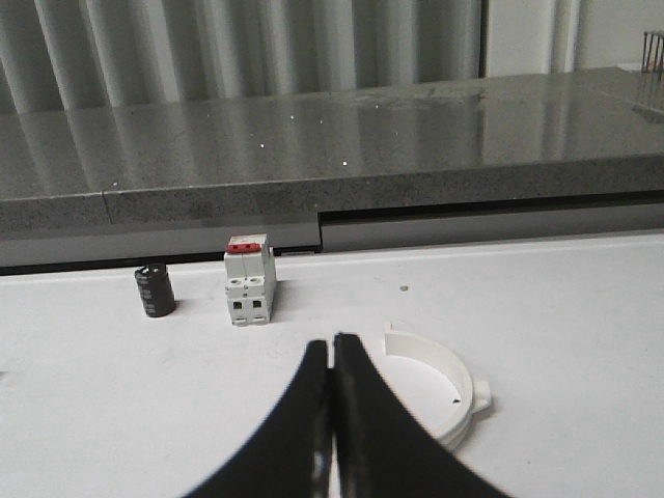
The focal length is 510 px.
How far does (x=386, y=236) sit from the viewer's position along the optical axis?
594 millimetres

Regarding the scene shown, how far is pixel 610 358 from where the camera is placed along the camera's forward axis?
0.396 metres

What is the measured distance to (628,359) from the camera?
15.48 inches

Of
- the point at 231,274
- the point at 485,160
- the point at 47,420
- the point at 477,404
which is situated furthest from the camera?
the point at 485,160

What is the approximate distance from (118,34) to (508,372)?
1001 mm

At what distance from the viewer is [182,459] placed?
34.1 cm

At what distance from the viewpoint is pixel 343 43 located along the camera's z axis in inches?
40.47

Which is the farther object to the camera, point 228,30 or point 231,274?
point 228,30

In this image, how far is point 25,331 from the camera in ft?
1.633

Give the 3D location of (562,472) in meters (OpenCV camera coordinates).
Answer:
(0.140, 0.141, 0.308)

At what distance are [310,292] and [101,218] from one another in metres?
0.249

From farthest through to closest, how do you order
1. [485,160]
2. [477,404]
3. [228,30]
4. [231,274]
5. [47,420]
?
1. [228,30]
2. [485,160]
3. [231,274]
4. [47,420]
5. [477,404]

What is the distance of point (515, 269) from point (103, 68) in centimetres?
92.7

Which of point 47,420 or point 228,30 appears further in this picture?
point 228,30

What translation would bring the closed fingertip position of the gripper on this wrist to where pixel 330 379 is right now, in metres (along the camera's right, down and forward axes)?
(-0.003, -0.006, -0.022)

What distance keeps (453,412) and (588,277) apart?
23.7 centimetres

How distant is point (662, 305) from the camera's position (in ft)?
1.485

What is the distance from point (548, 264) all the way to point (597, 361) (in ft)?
0.517

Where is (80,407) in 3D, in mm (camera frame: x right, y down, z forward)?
(-190, 130, 395)

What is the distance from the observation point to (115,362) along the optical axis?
44.2cm

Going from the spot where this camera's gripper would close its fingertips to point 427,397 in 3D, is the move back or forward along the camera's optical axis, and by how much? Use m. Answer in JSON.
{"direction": "forward", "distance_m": 0.258}

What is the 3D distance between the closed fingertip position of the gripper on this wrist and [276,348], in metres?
0.335

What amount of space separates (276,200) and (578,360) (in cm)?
32.6

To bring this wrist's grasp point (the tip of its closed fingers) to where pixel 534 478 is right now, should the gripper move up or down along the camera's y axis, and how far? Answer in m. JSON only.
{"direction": "down", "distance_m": 0.111}

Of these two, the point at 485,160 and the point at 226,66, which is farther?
the point at 226,66

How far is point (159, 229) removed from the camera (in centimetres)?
57.9

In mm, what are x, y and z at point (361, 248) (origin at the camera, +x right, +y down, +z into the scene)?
(39, 14, 602)
